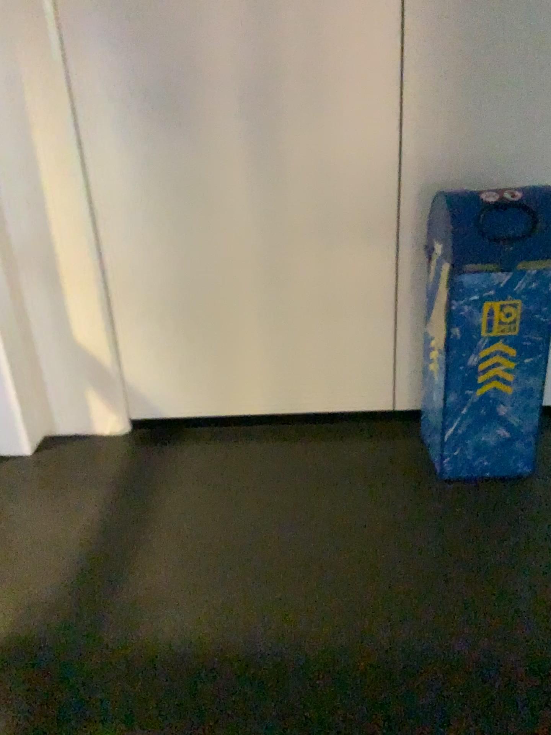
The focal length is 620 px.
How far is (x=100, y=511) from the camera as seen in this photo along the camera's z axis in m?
2.41

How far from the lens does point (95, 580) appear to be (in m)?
2.06

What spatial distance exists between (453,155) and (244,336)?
1127 mm

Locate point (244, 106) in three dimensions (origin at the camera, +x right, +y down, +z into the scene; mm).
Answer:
(-115, -961, 2336)

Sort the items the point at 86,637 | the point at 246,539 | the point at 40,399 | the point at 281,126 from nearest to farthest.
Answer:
the point at 86,637 < the point at 246,539 < the point at 281,126 < the point at 40,399

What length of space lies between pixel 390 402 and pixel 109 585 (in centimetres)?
145

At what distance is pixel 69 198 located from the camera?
249 cm

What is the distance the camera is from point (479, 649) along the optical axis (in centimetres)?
173

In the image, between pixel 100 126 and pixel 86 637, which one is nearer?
pixel 86 637

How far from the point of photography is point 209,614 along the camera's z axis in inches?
74.9

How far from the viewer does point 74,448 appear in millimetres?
2873

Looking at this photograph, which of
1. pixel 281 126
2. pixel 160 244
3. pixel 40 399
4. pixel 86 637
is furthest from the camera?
pixel 40 399

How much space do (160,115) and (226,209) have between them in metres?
0.43

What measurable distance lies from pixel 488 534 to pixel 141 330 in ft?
5.37

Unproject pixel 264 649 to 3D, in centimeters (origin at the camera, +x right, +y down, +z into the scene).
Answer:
(-3, 83, 177)

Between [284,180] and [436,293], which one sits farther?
[284,180]

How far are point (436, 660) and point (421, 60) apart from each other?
1999 mm

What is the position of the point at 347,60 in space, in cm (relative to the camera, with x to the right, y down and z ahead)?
(27, -110, 226)

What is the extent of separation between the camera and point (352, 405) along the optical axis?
9.35 ft

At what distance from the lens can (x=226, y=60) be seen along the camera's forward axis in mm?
2273

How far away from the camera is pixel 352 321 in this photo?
2680 mm

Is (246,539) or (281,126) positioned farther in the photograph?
(281,126)

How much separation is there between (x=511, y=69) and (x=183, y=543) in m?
2.09
